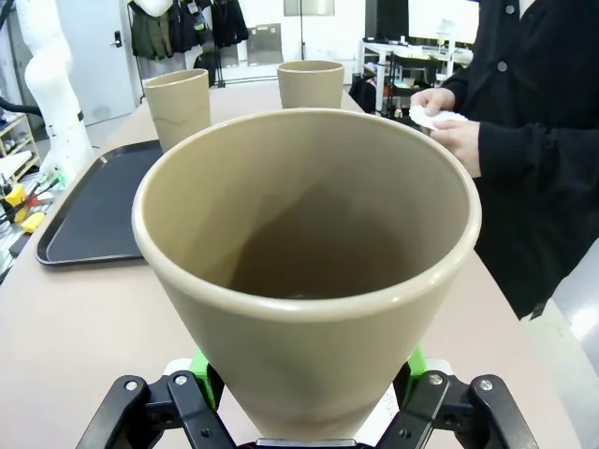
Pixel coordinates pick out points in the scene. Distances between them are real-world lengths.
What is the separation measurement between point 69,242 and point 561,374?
158.0 cm

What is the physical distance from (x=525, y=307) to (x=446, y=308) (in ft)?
1.249

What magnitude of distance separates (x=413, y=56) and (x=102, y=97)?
3593 mm

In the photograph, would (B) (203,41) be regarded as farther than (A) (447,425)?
Yes

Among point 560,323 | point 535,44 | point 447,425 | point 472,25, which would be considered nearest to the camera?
point 447,425

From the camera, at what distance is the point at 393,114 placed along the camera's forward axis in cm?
273.2

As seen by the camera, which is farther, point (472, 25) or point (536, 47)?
point (472, 25)

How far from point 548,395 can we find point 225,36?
13.052ft

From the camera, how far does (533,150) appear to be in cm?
35.0

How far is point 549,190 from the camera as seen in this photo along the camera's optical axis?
1.170 feet

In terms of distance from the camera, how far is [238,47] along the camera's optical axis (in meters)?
3.543

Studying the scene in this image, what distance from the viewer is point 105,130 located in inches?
129.29

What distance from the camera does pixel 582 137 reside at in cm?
30.1

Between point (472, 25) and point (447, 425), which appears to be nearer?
point (447, 425)

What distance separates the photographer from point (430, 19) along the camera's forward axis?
7.637 feet

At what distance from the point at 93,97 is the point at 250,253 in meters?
4.565

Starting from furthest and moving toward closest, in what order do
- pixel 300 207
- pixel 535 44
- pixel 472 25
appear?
pixel 472 25 → pixel 535 44 → pixel 300 207

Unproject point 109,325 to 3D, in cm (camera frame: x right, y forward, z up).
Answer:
(-18.3, 28.1, -8.8)

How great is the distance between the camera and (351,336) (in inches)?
2.40

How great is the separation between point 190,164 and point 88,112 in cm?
466.5

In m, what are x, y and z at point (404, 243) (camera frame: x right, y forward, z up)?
(0.035, 0.111, -0.004)

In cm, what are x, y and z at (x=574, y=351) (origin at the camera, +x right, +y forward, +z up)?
(117.1, 103.4, -50.5)

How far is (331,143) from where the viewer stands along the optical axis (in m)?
0.112
